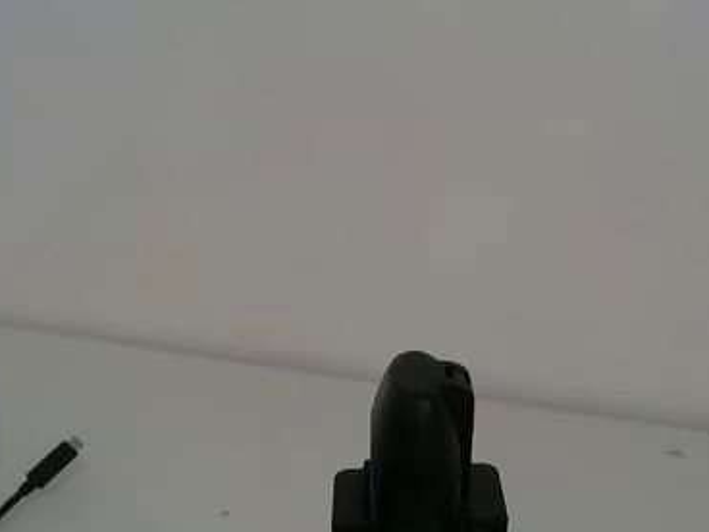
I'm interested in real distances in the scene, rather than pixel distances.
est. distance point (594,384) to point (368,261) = 196mm.
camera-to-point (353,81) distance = 522mm.
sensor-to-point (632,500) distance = 445mm.
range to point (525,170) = 519mm.
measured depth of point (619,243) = 521mm.
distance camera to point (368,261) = 571mm.
